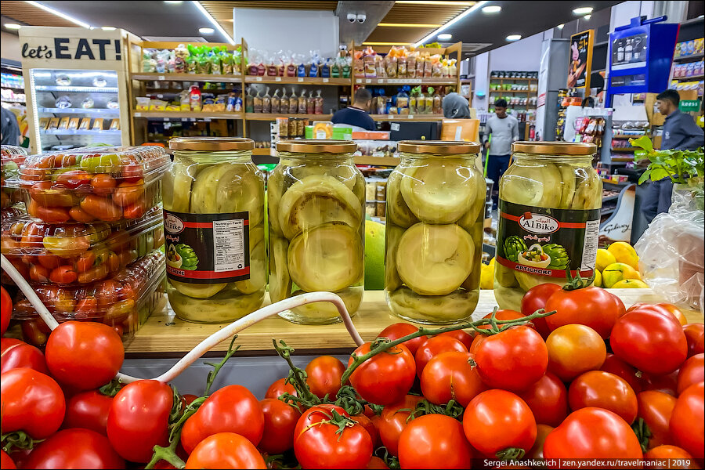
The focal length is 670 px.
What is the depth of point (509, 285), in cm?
76.6
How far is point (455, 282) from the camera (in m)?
0.710
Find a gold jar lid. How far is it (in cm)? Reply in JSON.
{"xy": [554, 148], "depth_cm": 72.1}
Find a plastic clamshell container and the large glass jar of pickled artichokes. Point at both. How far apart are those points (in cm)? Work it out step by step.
Plastic clamshell container: at (103, 299), depth ≈ 66.8 cm
Large glass jar of pickled artichokes: at (214, 229), depth ≈ 68.5 cm
Difference across the image ≈ 12.7 cm
Depth difference = 68.5 - 66.8 = 1.7 cm
Total distance = √(difference across the image² + depth difference²) = √(12.7² + 1.7²) = 12.8 cm
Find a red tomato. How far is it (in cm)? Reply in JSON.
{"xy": [585, 309], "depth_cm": 60.6}
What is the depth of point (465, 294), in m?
0.731
